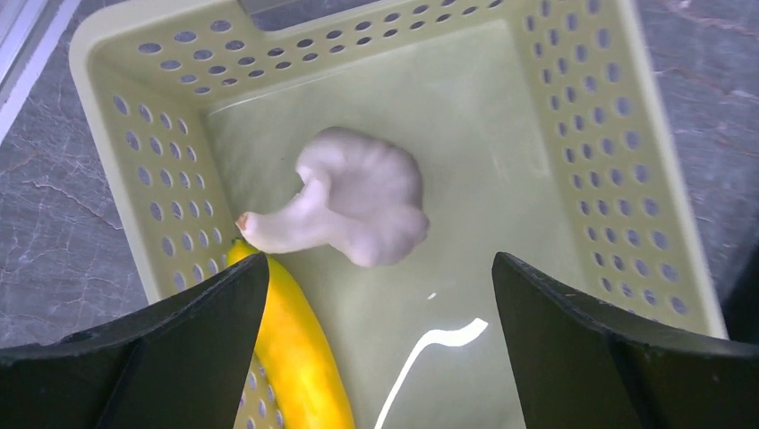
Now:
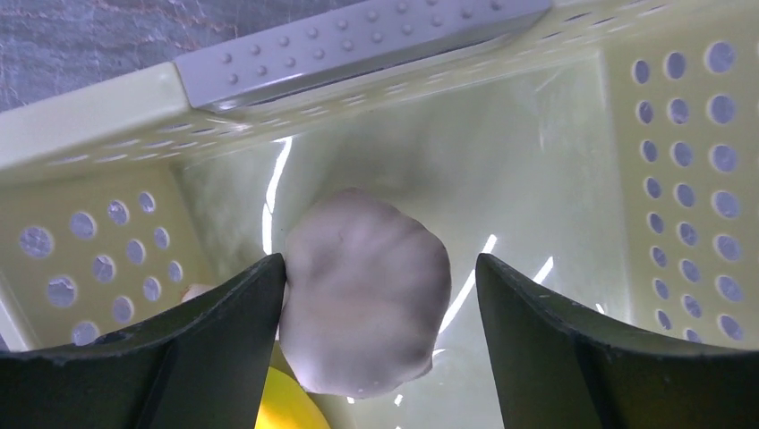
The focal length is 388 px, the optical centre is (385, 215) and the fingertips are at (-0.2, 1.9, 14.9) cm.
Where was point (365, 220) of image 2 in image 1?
[356, 142]
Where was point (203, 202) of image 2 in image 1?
[222, 142]
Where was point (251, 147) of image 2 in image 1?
[261, 96]
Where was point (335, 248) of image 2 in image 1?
[339, 165]
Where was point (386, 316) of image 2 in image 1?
[388, 208]
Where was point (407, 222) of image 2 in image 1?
[384, 142]
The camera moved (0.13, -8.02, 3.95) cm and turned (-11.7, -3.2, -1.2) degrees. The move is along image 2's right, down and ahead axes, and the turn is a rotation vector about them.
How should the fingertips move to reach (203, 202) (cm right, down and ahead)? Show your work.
Same point in image 1: (222, 142)
Lens distortion: small
Corrected for the turn = (222, 142) rotated by (11.7, 3.2, 1.2) degrees = (240, 55)
Shift in y = 55 − 202 = -147 px
Pixels from centre = 55 − 215 = -160 px
Depth = (focal length × move down − pixels from centre × move ahead) ÷ shift = (388 × (-8.02) − (-160) × 3.95) ÷ (-147) = (-3111.76 − (-632)) ÷ (-147) = -2479.76 ÷ (-147) = 16.9 cm
Right of the camera = (x − centre x) × depth ÷ focal length = (203 − 385) × 16.9 ÷ 388 = -7.9 cm
Down from the camera = (y − centre y) × depth ÷ focal length = (202 − 215) × 16.9 ÷ 388 = -0.6 cm
From the fingertips = (right, down, depth) − fingertips = (-7.9, -0.6, 16.9) − (-0.2, 1.9, 14.9) = (-7.7, -2.5, 2.0) cm
Would closing now pinch that exact spot? no
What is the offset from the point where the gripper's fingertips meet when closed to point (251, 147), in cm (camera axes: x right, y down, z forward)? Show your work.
Same point in image 1: (261, 96)
Lens distortion: small
Corrected for the turn = (261, 96) rotated by (11.7, 3.2, 1.2) degrees = (278, 2)
Shift in y = 2 − 147 = -145 px
Pixels from centre = 2 − 215 = -213 px
Depth = (focal length × move down − pixels from centre × move ahead) ÷ shift = (388 × (-8.02) − (-213) × 3.95) ÷ (-145) = (-3111.76 − (-841.35)) ÷ (-145) = -2270.41 ÷ (-145) = 15.7 cm
Right of the camera = (x − centre x) × depth ÷ focal length = (251 − 385) × 15.7 ÷ 388 = -5.4 cm
Down from the camera = (y − centre y) × depth ÷ focal length = (147 − 215) × 15.7 ÷ 388 = -2.8 cm
From the fingertips = (right, down, depth) − fingertips = (-5.4, -2.8, 15.7) − (-0.2, 1.9, 14.9) = (-5.2, -4.7, 0.8) cm
Would closing now pinch that exact spot? no
